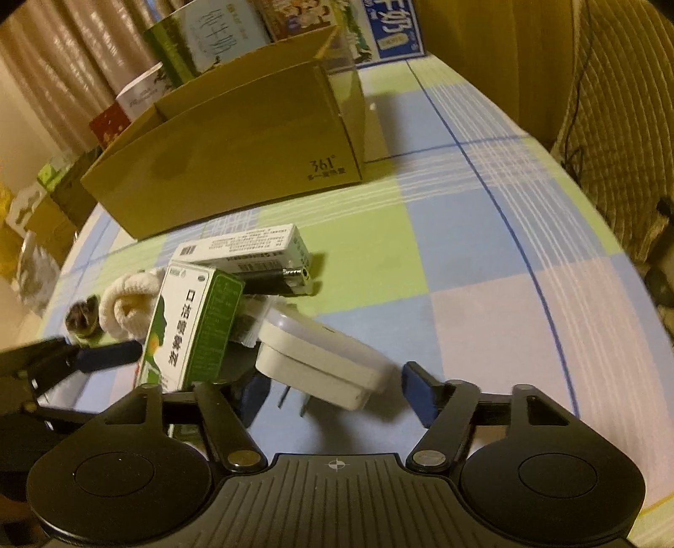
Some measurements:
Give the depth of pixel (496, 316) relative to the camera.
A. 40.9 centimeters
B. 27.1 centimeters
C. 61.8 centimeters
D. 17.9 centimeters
D. 17.9 centimeters
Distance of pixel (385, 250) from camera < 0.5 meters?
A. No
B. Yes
B. Yes
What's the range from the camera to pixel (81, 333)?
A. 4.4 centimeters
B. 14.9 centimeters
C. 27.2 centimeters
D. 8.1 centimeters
C. 27.2 centimeters
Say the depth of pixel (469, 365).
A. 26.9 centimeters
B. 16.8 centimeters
B. 16.8 centimeters
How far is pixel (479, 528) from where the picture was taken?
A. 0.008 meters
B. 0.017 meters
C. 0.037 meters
C. 0.037 meters
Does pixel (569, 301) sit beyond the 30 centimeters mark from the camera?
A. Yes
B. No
B. No
